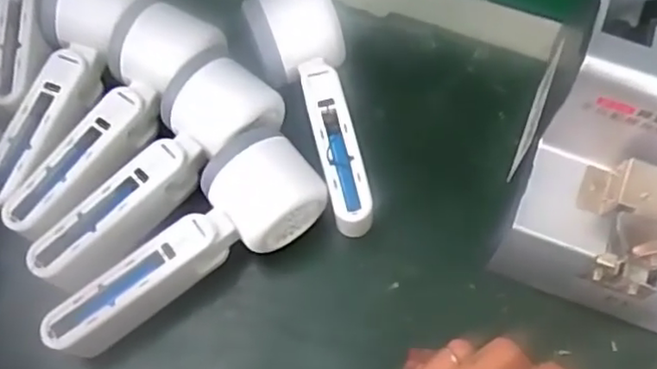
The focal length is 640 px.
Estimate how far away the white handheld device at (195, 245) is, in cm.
36.3
